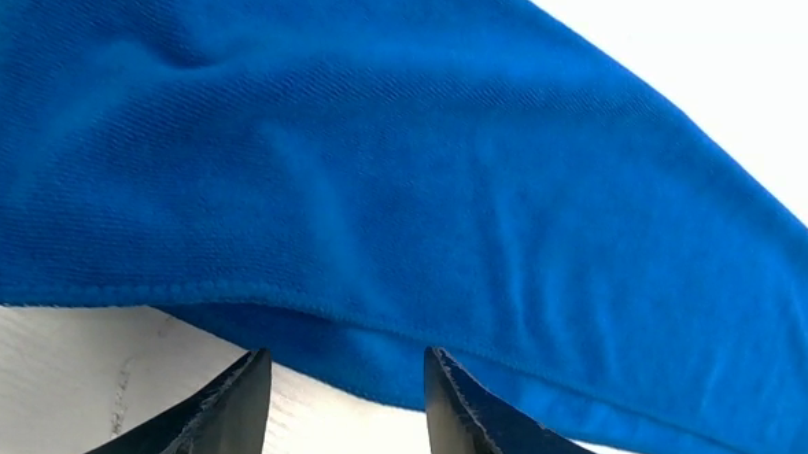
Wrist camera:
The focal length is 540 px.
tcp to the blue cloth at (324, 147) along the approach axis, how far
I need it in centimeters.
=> 5.8
